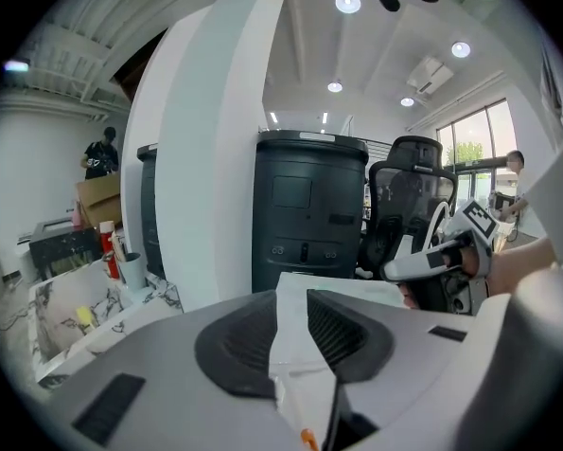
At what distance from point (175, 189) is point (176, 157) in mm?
78

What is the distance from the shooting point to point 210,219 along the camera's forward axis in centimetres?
30.2

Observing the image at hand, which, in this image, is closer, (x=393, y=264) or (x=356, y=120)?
(x=393, y=264)

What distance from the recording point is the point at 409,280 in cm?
12.7

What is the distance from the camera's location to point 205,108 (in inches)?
9.93

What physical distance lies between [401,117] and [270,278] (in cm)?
768.4

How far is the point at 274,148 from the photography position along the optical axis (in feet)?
1.725

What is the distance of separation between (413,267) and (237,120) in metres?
0.473

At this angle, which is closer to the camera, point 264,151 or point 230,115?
point 230,115

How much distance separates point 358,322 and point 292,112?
6386 mm

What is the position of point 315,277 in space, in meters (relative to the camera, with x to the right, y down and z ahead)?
(0.121, 0.186, 0.488)

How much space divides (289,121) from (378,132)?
3.681m

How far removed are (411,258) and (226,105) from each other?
17.54 inches

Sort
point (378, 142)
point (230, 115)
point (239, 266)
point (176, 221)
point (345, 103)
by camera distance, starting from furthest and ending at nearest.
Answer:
point (378, 142), point (345, 103), point (239, 266), point (176, 221), point (230, 115)

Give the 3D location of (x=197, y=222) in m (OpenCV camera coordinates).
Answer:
(-0.197, -0.007, 0.310)

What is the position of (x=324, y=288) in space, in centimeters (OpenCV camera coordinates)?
(13.9, 21.0, 44.0)

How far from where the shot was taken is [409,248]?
0.603m

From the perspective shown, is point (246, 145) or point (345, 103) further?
point (345, 103)

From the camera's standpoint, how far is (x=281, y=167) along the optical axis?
21.35 inches

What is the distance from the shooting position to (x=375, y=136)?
15.033 ft

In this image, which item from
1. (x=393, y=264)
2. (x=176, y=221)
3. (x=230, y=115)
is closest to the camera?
(x=393, y=264)

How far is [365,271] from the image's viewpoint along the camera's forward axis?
30.96 inches

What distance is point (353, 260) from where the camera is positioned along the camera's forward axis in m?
0.604
